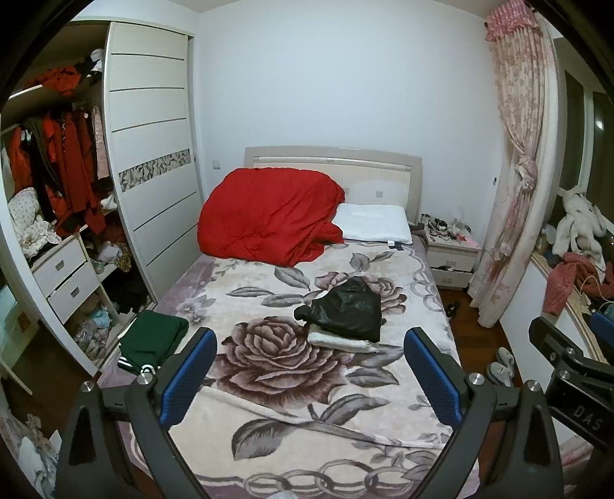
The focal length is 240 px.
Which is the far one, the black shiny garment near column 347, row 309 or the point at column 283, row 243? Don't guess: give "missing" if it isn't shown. the point at column 283, row 243
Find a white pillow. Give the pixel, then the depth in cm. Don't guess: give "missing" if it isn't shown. column 374, row 223, 154 centimeters
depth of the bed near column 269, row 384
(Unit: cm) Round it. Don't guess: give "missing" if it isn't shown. 70 centimeters
